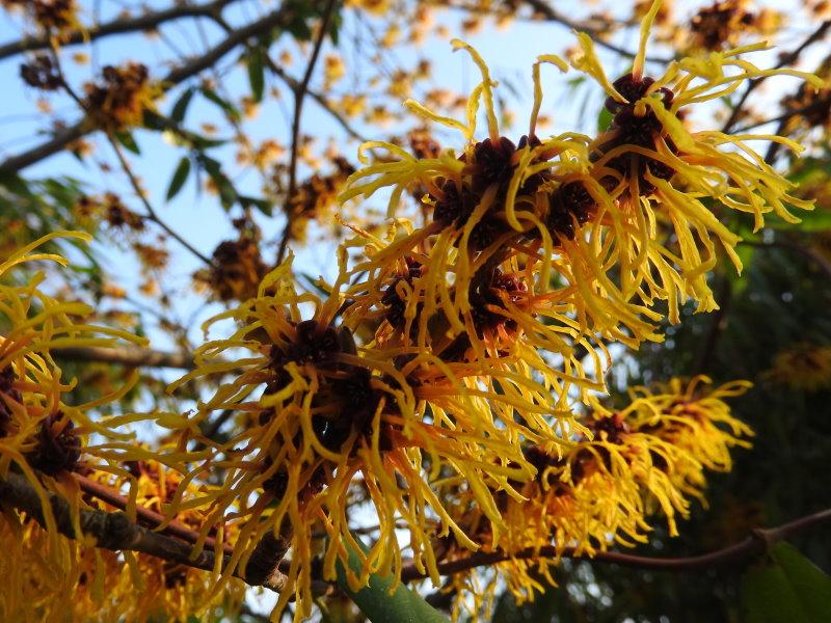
Which is nearer to us in this shot, point [554, 179] or the green leaf near [257, 73]? Reply in plain English.
Point [554, 179] is nearer the lens.
How far away from the viewer does point [572, 175] sit? Reply in plain English.
The depth is 265 mm.
What's the distance to point [24, 482] from the camera position? Reply in plain English.
254 mm, roughly.
Compute the depth of point [274, 352] in camera coordinates. Reply in plain English.
Looks like 275 mm.
If you measured straight from point [24, 482] to the green leaf near [257, 73] with a ruler, what would you get? Reply in plain English.
Looks like 548 mm.
